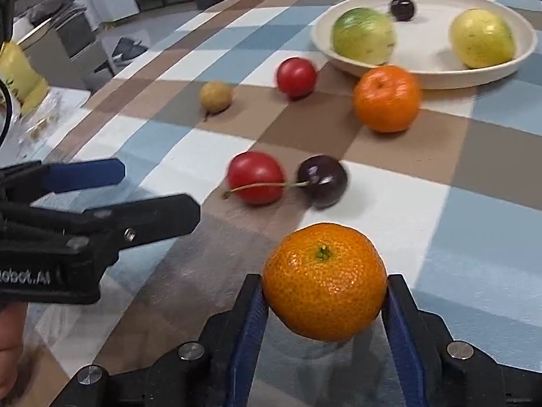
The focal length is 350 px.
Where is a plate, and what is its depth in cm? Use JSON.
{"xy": [422, 52], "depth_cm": 27.5}
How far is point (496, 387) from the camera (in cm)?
6.1
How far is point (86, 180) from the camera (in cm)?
19.2
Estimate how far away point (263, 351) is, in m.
0.140
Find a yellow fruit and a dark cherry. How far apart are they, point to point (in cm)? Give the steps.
Yellow fruit: at (479, 34), depth ≈ 21.2 cm
Dark cherry: at (324, 176), depth ≈ 17.3 cm
Offset in the image plane ≈ 15.4 cm
Depth offset = 21.2 − 17.3 = 3.9 cm
Straight-line distance = √(offset in the image plane² + depth offset²) = √(15.4² + 3.9²) = 15.9 cm
